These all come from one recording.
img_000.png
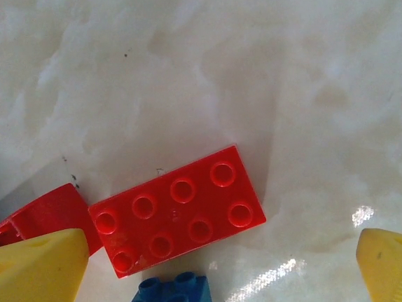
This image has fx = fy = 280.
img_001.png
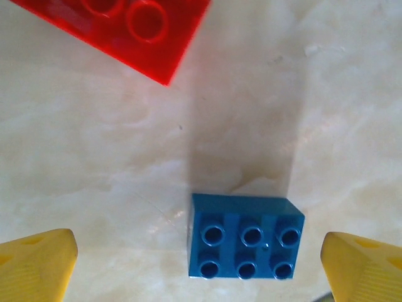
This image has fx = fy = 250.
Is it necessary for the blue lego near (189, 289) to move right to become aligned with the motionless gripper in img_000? yes
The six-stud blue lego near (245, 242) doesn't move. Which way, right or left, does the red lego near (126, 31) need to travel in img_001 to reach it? right
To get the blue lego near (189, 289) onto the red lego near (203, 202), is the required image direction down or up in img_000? up
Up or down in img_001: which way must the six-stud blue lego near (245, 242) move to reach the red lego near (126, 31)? up
